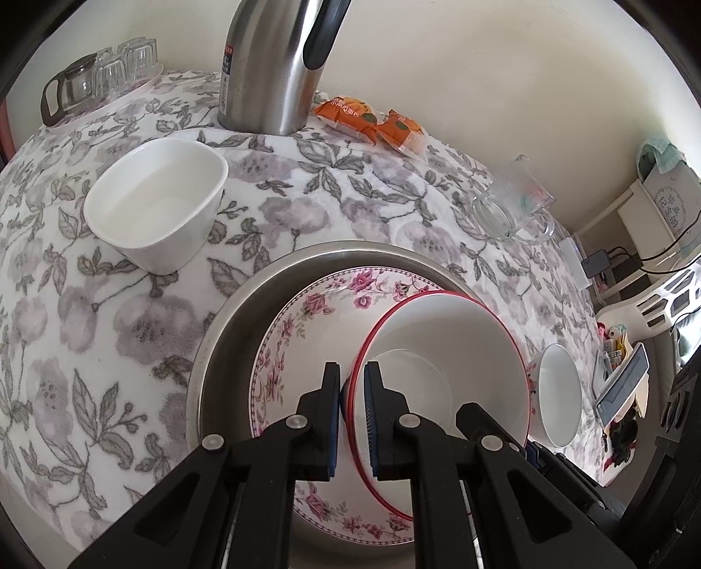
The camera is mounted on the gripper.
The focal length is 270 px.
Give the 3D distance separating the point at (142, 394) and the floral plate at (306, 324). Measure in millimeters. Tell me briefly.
The estimated distance from the floral plate at (306, 324) to the point at (142, 394) is 133 millimeters.
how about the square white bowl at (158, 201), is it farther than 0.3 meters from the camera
No
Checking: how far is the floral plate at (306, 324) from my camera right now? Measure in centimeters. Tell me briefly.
Along the camera's viewing axis, the floral plate at (306, 324) is 16.4 centimeters out.
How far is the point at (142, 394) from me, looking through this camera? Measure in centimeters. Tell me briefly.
The point at (142, 394) appears at a camera distance of 14.1 centimeters.
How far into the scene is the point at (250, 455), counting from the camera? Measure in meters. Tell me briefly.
The point at (250, 455) appears at a camera distance of 0.069 meters.
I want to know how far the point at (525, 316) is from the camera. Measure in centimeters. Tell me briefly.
The camera is separated from the point at (525, 316) by 30.3 centimeters.
